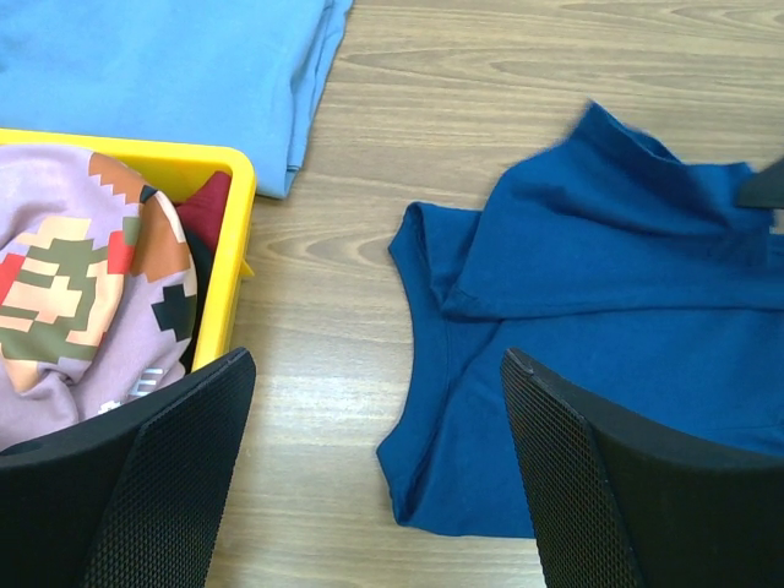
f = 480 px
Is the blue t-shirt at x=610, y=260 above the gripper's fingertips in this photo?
Yes.
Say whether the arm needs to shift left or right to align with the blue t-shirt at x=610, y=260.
Going by the photo, right.
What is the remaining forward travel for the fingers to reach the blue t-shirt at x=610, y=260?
153 millimetres ahead.
